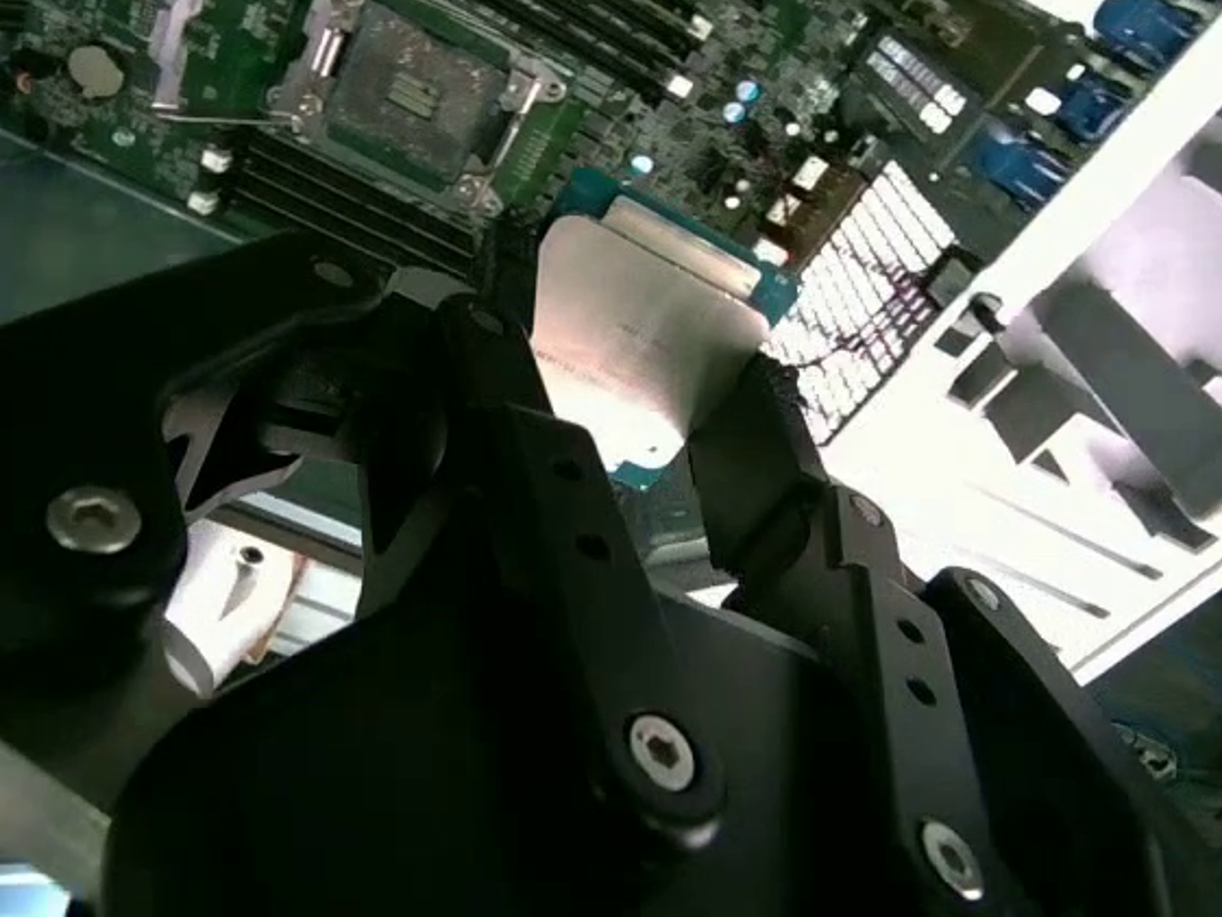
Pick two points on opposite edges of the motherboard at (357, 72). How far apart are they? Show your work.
Physical span ≈ 31.9 cm
Edges: (18, 72), (844, 72)
Span in pixels = 844 − 18 = 826 px
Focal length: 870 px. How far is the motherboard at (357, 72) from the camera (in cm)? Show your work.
Depth = focal length × physical span / span in pixels = 870 × 31.9 / 826 = 33.6 cm
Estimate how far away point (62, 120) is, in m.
0.349
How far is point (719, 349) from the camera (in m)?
0.149
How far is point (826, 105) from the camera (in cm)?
33.7
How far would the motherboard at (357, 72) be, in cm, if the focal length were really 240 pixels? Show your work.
Depth = focal length × physical span / span in pixels = 240 × 31.9 / 826 = 9.3 cm
